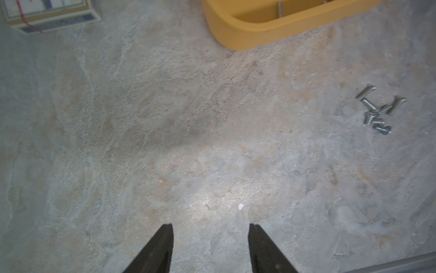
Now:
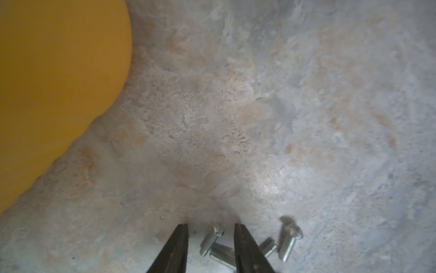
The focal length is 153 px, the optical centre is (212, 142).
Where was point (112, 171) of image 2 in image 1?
[342, 40]
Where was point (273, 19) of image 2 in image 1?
out of view
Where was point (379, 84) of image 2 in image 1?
out of view
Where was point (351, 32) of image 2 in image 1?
out of view
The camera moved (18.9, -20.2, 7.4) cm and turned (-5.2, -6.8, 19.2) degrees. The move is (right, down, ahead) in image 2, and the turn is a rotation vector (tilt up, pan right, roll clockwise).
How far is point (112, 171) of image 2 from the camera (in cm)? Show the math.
Same point in image 1: (342, 40)
Lens distortion: small, but non-square pixels can throw off triangulation
Depth ≈ 8.6 cm
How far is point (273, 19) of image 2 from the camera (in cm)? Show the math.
Same point in image 1: out of view, so can't triangulate
Depth ≈ 7.0 cm
